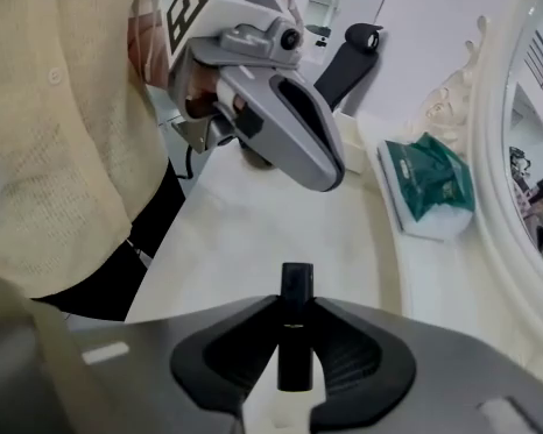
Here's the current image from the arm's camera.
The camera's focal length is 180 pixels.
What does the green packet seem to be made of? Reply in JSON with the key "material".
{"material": "plastic"}

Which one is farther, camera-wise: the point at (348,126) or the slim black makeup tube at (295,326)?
point at (348,126)

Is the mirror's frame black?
No, it's white.

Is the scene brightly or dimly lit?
Fairly brightly lit

